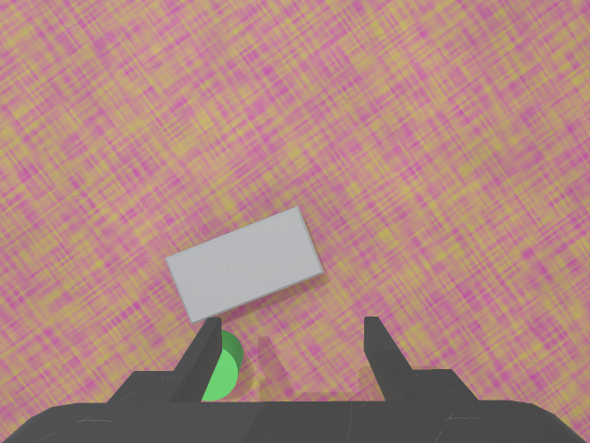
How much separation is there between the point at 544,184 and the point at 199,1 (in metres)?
0.231

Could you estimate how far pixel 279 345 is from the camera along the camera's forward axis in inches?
8.82

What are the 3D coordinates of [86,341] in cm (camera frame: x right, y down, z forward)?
(-12.4, 7.1, 22.2)

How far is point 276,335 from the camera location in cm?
22.4

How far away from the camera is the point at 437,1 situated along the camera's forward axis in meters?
0.218

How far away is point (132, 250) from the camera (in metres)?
0.220

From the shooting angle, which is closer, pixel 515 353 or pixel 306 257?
pixel 306 257

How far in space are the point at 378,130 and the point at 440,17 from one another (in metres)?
0.075

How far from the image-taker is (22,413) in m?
0.223

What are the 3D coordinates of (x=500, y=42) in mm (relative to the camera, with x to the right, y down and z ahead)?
(121, -105, 220)

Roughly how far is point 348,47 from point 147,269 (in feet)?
0.579

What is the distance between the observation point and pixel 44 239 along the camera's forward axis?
0.219m

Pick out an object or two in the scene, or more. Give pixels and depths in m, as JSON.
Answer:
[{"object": "block", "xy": [244, 265], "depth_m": 0.201}, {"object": "cylinder", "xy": [225, 368], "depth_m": 0.198}]

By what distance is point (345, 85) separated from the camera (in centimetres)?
21.9

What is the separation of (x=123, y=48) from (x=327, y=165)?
13.6cm

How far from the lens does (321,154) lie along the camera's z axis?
0.220 m

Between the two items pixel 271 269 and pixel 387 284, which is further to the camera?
pixel 387 284
